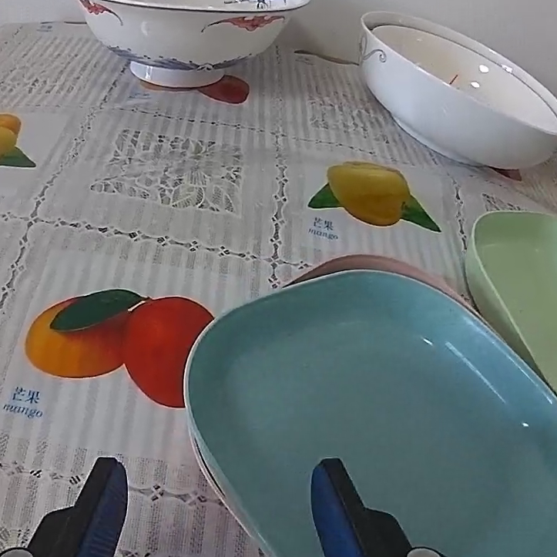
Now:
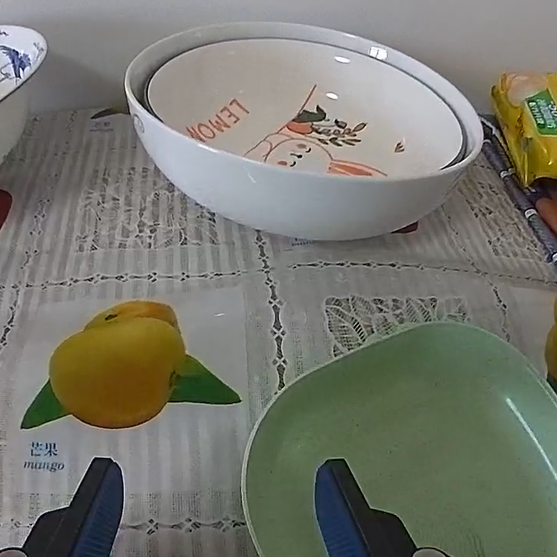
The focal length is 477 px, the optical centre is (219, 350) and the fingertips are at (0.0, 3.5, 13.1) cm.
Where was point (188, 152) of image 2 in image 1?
[408, 76]
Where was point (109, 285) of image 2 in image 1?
[345, 149]
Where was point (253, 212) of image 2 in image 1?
[438, 128]
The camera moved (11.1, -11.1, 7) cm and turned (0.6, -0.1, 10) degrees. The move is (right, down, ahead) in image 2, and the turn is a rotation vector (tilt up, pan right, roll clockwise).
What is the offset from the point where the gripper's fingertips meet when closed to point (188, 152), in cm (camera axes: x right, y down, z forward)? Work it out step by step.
Same point in image 1: (408, 76)
Lens distortion: too large to triangulate
Estimated depth ~ 18.3 cm
Right of the camera ~ -1.3 cm
Down from the camera ~ -8.1 cm
From the fingertips = (right, down, depth) - fingertips = (-1.3, -8.1, 18.3) - (0.0, 3.5, 13.1) = (-1.3, -11.6, 5.2) cm
Is that point where the fingertips would close? no
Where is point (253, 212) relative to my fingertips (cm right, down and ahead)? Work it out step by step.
Same point in image 1: (438, 128)
Lens distortion: too large to triangulate
Estimated depth ~ 20.3 cm
Right of the camera ~ 1.5 cm
Down from the camera ~ -6.1 cm
From the fingertips = (right, down, depth) - fingertips = (1.5, -6.1, 20.3) - (0.0, 3.5, 13.1) = (1.5, -9.6, 7.2) cm
Is that point where the fingertips would close? no
